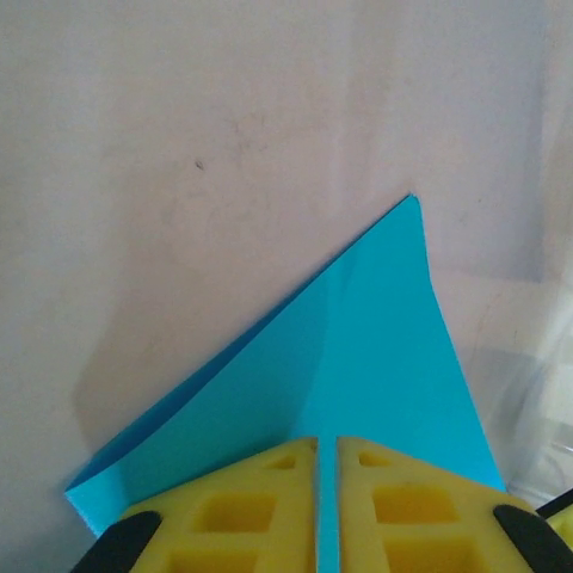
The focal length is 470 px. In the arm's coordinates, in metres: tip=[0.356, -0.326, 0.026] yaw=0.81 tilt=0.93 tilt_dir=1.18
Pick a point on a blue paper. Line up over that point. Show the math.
Blue paper: pixel (353, 357)
Where the gripper would land: (296, 448)
Offset right in the image ~ 0.018 m
Offset up in the image ~ 0.016 m
Image right, in the arm's axes = (cos(yaw), sin(yaw)) = (cos(0.81), sin(0.81)) = (0.689, 0.724)
Image up, in the arm's axes = (-sin(yaw), cos(yaw)) = (-0.724, 0.689)
Move = offset right * image right + offset up * image up = 0.018 * (0.689, 0.724) + 0.016 * (-0.724, 0.689) = (0.001, 0.024) m
Goal = tip + move = (0.356, -0.326) + (0.001, 0.024) = (0.357, -0.302) m
Distance to move = sqrt(0.001**2 + 0.024**2) = 0.024 m
Lined up to begin with (within 0.02 m)? 0.024 >= 0.02, so no
